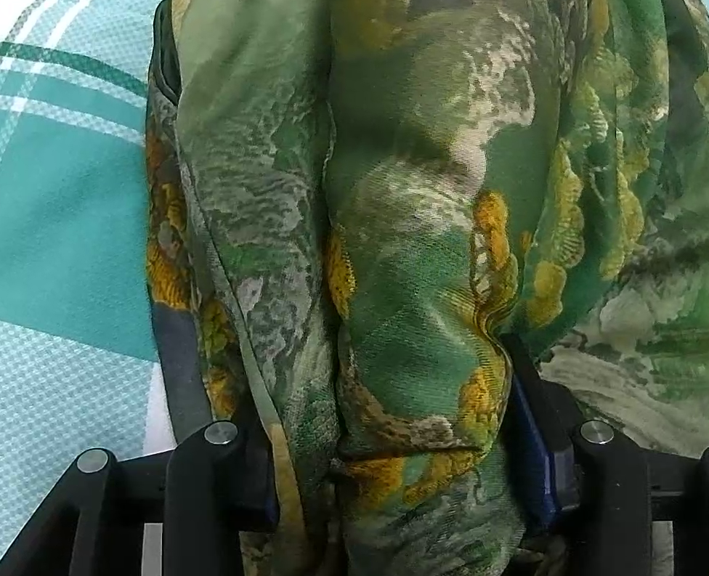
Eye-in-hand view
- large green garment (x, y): (477, 160)
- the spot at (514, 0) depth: 7.1 cm
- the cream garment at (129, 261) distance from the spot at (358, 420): no cream garment in view
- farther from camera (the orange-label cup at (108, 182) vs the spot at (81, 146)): not in frame
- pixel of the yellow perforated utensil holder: no yellow perforated utensil holder visible
